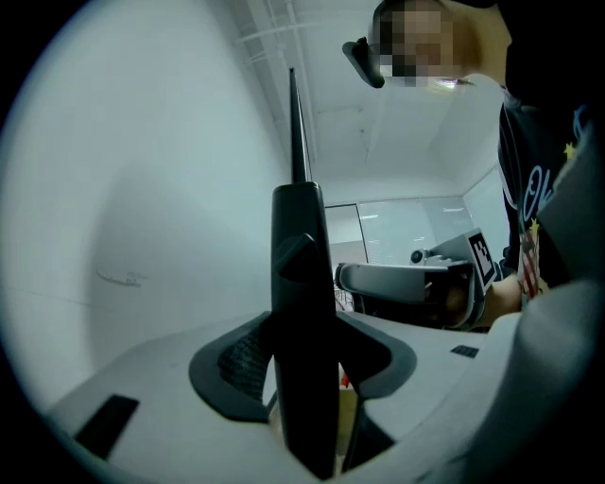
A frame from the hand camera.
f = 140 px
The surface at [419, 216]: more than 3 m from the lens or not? no
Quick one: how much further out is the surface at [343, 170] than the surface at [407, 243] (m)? 0.51
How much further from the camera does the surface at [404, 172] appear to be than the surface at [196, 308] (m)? 1.93
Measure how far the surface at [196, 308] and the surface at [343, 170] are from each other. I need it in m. 2.87
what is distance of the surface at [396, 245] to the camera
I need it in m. 2.03
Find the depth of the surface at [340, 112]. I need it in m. 1.70
